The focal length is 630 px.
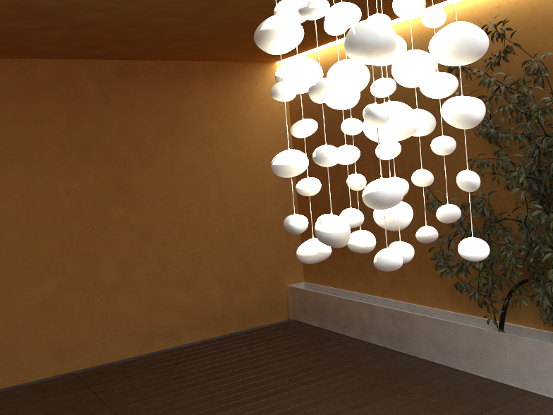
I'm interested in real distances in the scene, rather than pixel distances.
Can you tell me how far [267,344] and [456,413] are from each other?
8.09 ft

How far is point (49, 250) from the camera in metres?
5.96

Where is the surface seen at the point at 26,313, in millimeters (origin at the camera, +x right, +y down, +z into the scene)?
(-2327, 987, 5870)

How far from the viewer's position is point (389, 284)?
6.16 meters

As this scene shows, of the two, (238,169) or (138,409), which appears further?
(238,169)

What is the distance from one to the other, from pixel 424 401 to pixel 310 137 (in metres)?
3.37

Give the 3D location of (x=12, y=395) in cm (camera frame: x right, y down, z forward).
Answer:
(-230, 164, 552)

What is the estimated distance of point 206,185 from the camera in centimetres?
680

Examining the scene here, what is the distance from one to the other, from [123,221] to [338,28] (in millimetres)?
4823

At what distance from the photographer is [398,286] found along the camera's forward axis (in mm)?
6042

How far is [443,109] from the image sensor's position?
1.71 m

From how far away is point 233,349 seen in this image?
6.32 meters

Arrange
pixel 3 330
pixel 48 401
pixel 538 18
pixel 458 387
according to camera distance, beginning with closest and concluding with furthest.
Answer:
1. pixel 538 18
2. pixel 458 387
3. pixel 48 401
4. pixel 3 330

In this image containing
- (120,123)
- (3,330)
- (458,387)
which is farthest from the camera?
(120,123)

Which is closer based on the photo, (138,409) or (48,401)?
(138,409)

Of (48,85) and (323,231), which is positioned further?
(48,85)

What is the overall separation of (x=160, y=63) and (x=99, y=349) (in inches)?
116

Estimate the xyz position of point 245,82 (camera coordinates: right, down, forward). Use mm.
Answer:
(-345, -1412, 7031)

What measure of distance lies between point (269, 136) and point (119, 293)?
2.41m

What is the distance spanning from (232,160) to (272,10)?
2423mm

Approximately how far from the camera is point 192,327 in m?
6.73

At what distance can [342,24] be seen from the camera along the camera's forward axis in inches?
73.8

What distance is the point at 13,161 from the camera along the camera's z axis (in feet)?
19.0
